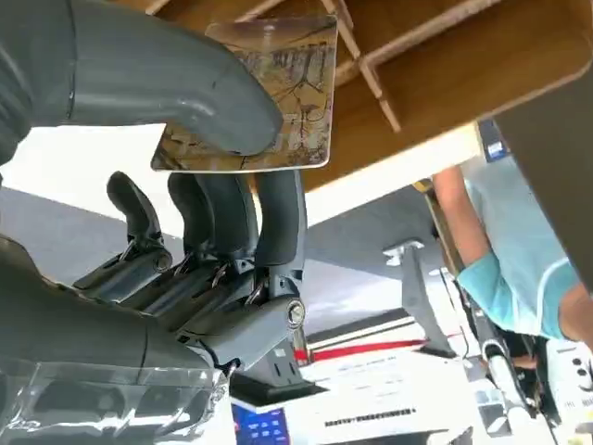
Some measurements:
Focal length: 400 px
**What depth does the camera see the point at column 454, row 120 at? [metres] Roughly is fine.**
0.23 metres

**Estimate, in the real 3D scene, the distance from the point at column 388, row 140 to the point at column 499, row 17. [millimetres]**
91 millimetres

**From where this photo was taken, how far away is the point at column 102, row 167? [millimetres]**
413 millimetres

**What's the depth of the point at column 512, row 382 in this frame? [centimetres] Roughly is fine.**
180 centimetres

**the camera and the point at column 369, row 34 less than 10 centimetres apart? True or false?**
False

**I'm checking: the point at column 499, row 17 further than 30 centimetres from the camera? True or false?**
False

